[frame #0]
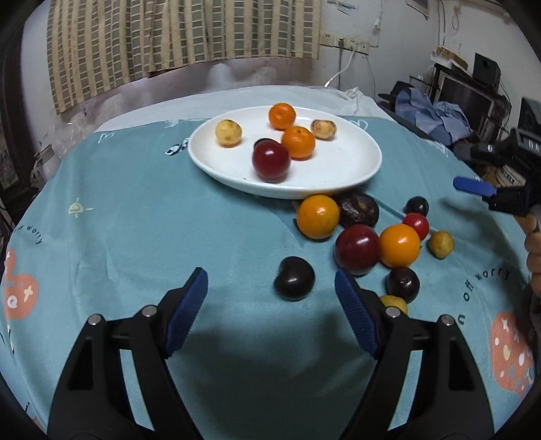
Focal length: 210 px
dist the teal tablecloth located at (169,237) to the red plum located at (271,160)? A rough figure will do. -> Approx. 12cm.
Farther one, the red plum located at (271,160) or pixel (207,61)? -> Pixel (207,61).
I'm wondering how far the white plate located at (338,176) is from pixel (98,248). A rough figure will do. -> Approx. 28cm.
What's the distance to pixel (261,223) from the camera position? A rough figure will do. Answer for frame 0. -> Approx. 19cm.
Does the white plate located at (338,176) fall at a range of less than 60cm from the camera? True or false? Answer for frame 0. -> True.
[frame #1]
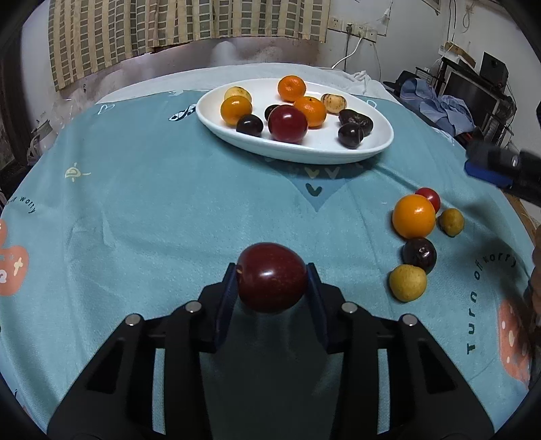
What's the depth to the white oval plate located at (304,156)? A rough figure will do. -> Approx. 17cm.
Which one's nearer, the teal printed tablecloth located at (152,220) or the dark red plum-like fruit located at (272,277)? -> The dark red plum-like fruit.
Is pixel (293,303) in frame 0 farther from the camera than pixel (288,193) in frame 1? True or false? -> False.
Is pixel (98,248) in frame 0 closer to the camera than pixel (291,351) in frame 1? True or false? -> False.
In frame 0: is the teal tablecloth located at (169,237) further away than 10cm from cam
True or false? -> True.
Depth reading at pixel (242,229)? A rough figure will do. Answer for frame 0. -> Approx. 19cm.
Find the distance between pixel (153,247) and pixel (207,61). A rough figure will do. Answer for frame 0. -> Approx. 93cm.
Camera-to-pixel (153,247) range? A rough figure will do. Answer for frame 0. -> Approx. 17cm.
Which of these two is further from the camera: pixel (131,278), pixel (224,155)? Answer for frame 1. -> Pixel (224,155).
